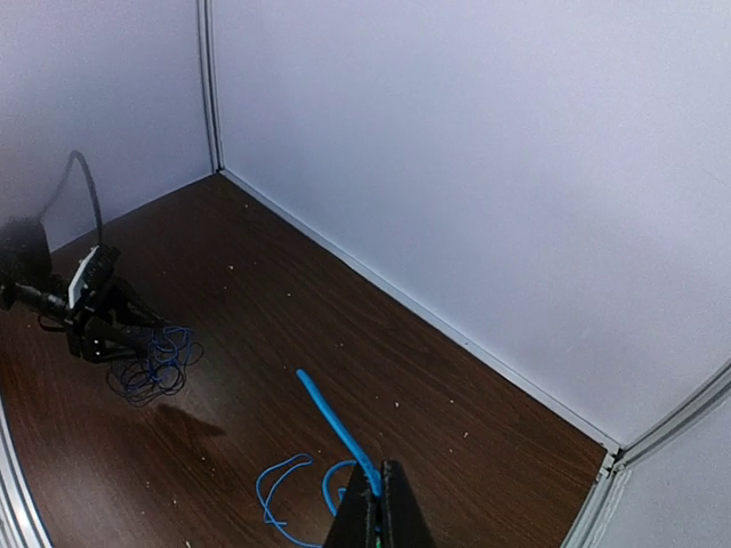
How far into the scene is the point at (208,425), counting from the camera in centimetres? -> 49.2 cm.
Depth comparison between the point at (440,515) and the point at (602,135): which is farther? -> The point at (440,515).
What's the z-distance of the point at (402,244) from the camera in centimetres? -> 67.8 cm.
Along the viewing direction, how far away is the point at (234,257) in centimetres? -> 74.8 cm.
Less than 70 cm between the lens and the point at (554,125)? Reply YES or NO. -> YES.
